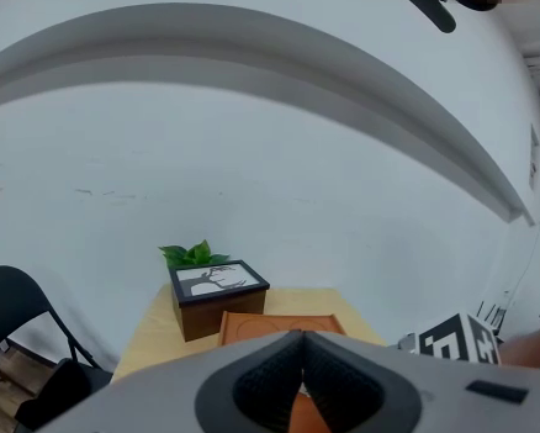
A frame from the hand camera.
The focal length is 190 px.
Input: Please determine how far apart pixel 188,253 and the green plant at pixel 199,254 are. (Unit: metres) Digits only.
Output: 0.042
Input: What's the depth to the green plant at pixel 199,254 (metres)? Digits only.
Output: 0.523
Input: I want to know how far pixel 398,329 is from pixel 390,98. (Unit: metres) Digits only.
Output: 1.161
